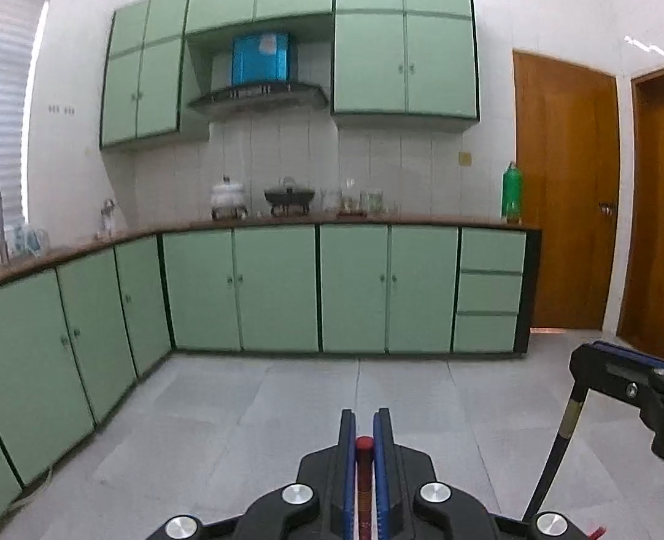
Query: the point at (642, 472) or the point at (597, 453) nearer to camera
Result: When the point at (642, 472) and the point at (597, 453) are compared by distance to the camera, the closer is the point at (642, 472).
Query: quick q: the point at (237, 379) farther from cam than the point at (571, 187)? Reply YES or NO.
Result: NO
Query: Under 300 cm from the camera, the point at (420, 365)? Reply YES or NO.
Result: YES
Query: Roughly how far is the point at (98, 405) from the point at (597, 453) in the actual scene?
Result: distance from the point at (98, 405) to the point at (597, 453) is roughly 211 cm
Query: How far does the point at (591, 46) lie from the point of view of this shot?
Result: The camera sees the point at (591, 46) at a depth of 195 cm.
